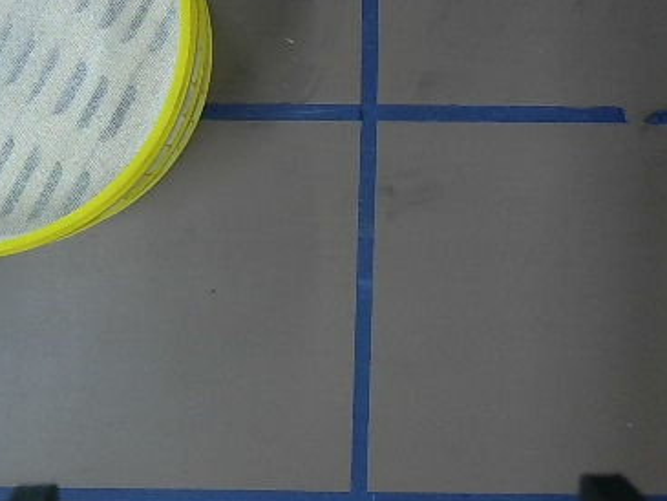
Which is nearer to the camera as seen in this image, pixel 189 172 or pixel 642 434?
pixel 189 172

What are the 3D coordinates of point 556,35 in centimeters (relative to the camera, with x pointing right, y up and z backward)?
(13.2, 12.7, -50.5)

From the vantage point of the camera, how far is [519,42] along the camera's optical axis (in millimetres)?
504

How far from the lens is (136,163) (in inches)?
14.85

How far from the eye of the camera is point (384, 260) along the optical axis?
51.8cm

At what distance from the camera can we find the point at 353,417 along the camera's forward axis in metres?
0.532

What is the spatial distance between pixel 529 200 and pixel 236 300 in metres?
0.186

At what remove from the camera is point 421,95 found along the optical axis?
0.504 meters

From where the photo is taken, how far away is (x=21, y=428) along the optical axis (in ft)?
1.697

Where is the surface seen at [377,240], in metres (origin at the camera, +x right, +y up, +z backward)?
(0.026, 0.006, -0.516)

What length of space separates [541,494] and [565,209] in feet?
0.581

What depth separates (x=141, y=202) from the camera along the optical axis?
0.501 metres

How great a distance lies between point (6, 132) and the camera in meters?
0.405

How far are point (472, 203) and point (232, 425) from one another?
0.199m

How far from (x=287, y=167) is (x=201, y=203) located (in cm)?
5.6

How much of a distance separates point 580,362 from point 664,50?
19.4cm

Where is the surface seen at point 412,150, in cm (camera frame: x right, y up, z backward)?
(4.7, 6.0, -50.9)

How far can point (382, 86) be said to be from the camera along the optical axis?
1.645ft

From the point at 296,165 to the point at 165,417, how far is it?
175 mm

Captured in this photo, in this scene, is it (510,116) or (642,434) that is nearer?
(510,116)
